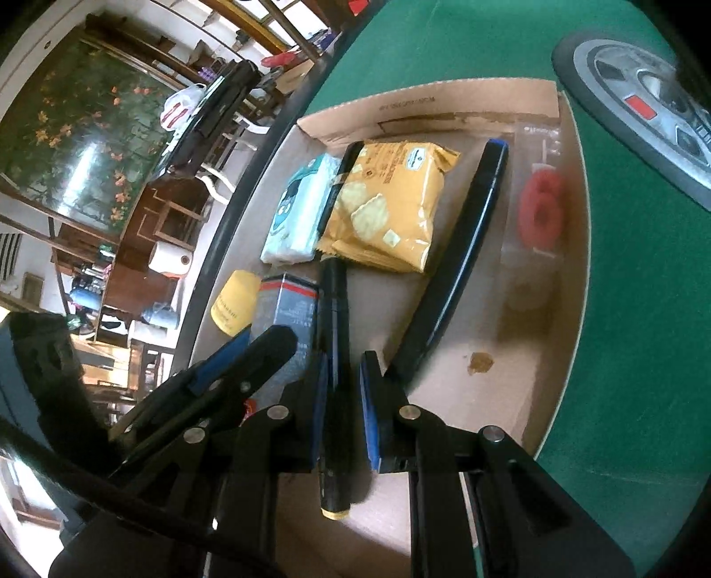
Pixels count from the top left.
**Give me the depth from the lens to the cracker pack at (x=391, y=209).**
0.113 m

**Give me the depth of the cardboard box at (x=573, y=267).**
0.079 m

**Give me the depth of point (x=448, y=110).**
0.122 m

